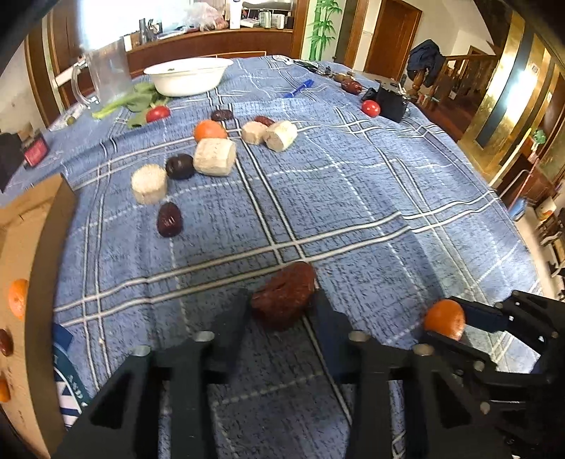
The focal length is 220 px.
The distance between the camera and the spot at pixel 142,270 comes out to thirteen centimetres.
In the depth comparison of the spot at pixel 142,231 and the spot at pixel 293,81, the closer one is the spot at pixel 142,231.
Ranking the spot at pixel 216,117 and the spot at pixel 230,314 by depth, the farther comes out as the spot at pixel 216,117.
